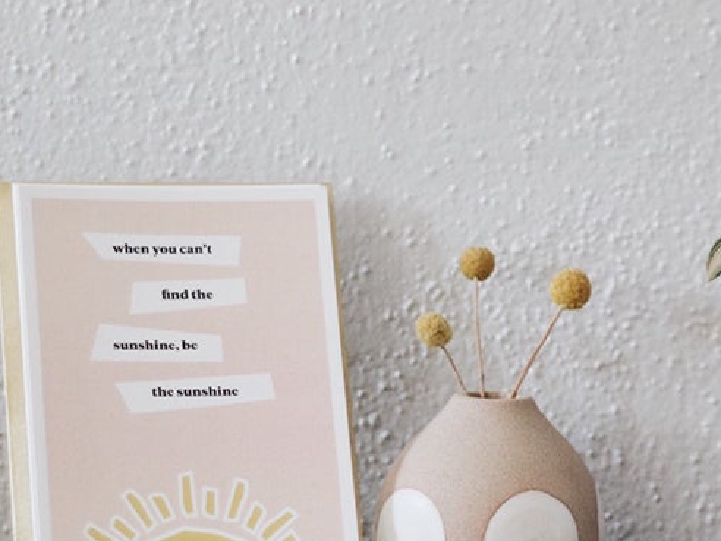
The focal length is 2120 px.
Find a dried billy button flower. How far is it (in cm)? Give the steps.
Position in the image: (477, 276)
Opposite edges: (477, 248), (481, 395)
Apparent size = √((481 − 477)² + (395 − 248)²) = 147 px
True size ≈ 6.7 cm
Distance from the camera = focal length × true size / apparent size = 2120 × 6.7 / 147 = 96.6 cm
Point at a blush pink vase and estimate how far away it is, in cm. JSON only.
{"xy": [488, 531], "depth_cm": 93.9}
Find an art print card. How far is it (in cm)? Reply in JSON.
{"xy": [176, 400], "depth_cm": 96.0}
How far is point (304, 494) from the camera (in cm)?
96.2
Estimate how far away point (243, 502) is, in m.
0.95
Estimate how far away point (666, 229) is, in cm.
103.3
